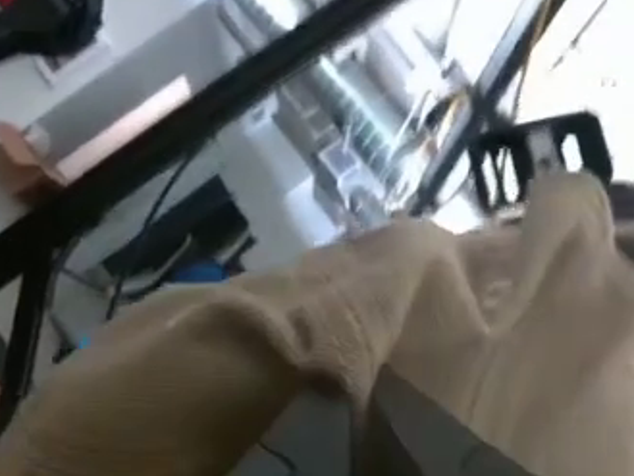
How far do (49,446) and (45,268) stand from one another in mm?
511

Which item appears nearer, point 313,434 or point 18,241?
point 313,434

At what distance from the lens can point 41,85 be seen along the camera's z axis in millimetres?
5334

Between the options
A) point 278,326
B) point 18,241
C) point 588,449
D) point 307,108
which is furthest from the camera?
point 307,108

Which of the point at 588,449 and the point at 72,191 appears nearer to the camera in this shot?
the point at 588,449

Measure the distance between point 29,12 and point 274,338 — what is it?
67.6cm

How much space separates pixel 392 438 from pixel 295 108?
554.9 cm

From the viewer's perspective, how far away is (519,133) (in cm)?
27.9

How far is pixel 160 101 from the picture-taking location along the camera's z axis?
5.649 metres

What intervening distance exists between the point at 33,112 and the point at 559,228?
5843mm

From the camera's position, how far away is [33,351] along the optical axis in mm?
561

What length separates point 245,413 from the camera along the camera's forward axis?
0.101 meters

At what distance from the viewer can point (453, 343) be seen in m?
0.118

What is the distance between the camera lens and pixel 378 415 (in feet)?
0.277

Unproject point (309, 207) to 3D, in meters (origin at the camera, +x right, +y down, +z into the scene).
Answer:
(-0.073, -0.263, 5.580)

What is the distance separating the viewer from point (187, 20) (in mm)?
5652

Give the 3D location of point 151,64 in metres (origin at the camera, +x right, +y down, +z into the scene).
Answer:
(-1.470, -1.526, 5.588)

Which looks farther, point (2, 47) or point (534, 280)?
point (2, 47)

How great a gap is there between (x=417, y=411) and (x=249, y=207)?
5.510 meters

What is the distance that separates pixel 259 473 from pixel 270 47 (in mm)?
588

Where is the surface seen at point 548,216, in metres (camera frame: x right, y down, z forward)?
(0.052, -0.005, 0.144)

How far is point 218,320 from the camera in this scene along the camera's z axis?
0.105m

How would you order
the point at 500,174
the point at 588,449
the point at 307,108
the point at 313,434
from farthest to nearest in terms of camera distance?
the point at 307,108, the point at 500,174, the point at 588,449, the point at 313,434
